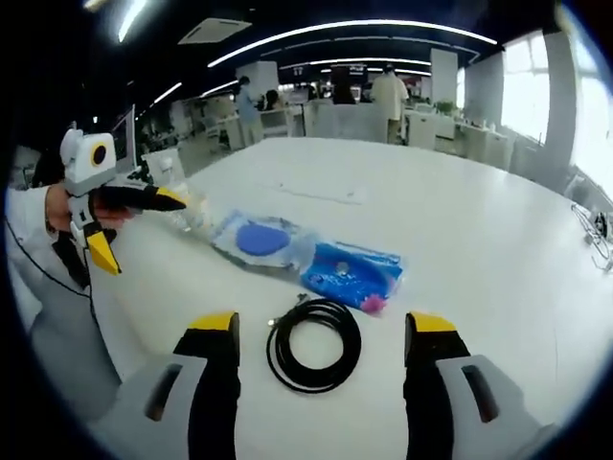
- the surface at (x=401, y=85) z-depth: 2025 millimetres.
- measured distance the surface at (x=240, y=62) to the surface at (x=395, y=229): 6053 millimetres.
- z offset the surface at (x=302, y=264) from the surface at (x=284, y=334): 84 millimetres.
